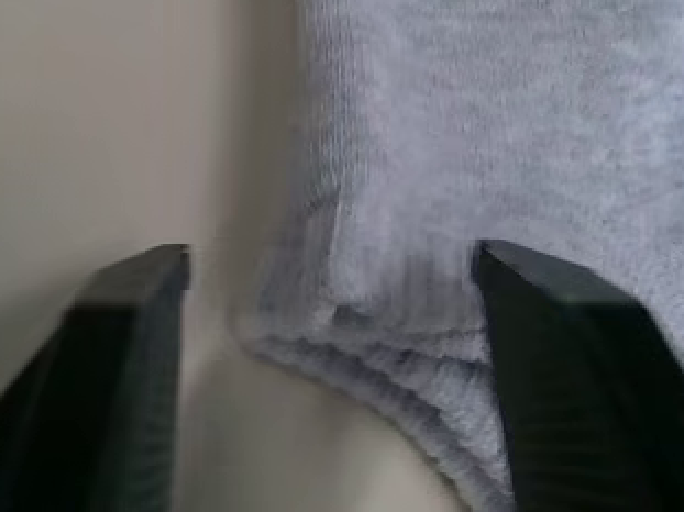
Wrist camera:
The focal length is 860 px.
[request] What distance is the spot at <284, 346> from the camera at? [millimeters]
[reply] About 127 millimeters.
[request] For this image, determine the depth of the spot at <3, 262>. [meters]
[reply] About 0.122 meters.
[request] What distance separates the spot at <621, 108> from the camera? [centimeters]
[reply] 12.9 centimeters from the camera.
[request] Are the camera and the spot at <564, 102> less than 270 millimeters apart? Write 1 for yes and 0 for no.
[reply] 1
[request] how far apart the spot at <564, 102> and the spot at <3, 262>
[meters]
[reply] About 0.085 meters.
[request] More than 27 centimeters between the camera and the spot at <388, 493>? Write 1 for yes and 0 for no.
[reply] 0
